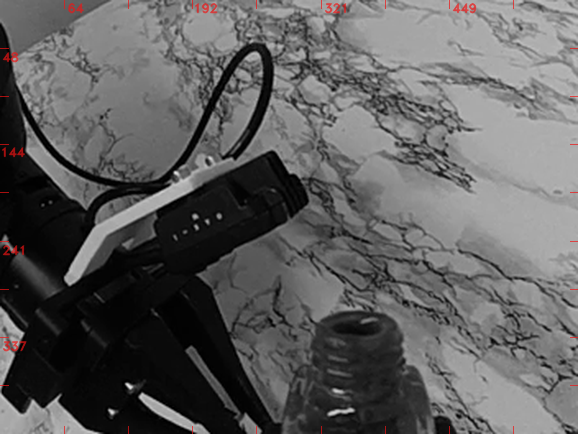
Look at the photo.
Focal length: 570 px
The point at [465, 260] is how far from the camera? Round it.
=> 0.32 m
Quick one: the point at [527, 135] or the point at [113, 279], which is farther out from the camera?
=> the point at [527, 135]
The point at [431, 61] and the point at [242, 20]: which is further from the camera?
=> the point at [242, 20]
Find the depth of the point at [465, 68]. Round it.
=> 0.42 m
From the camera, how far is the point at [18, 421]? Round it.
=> 0.32 m
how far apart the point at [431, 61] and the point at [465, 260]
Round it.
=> 0.20 m
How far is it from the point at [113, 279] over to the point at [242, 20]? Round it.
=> 0.41 m
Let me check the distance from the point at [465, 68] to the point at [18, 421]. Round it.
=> 0.41 m
